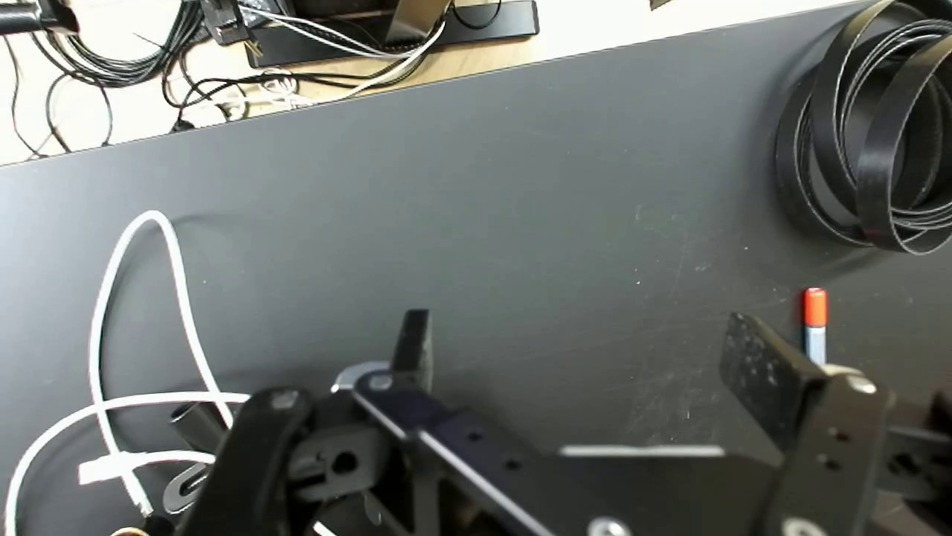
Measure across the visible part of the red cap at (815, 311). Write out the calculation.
Actual span ≈ 4.1 cm
Endpoints: (815, 287), (815, 326)
Apparent span = 326 − 287 = 39 px
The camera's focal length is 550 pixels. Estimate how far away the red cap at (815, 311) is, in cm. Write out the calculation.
Depth = focal length × actual span ÷ apparent span = 550 × 4.1 ÷ 39 = 57.8 cm
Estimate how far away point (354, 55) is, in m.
1.394
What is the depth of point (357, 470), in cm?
11.6
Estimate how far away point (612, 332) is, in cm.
52.7
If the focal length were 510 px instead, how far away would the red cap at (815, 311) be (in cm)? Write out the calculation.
Depth = focal length × actual span ÷ apparent span = 510 × 4.1 ÷ 39 = 53.6 cm
